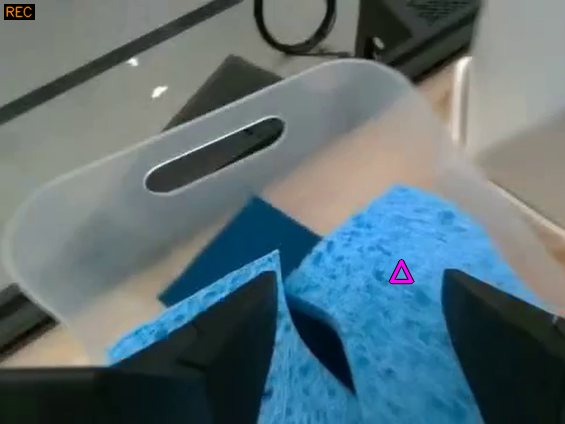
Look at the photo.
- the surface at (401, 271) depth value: 12 centimetres
